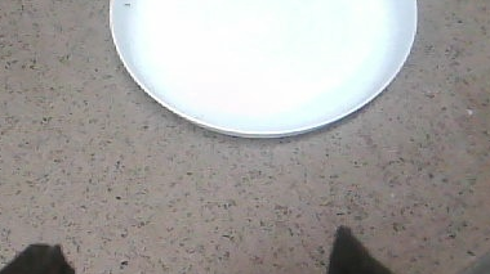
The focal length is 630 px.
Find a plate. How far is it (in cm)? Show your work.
Location: (264, 14)
Endpoints: (110, 16), (415, 16)
Size in pixels = 415 - 110 = 305 px
Physical size ≈ 18.2 cm
Depth = focal length * physical size / size in pixels = 630 * 18.2 / 305 = 37.6 cm
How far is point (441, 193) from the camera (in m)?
0.339
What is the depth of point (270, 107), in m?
0.363
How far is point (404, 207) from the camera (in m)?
0.336
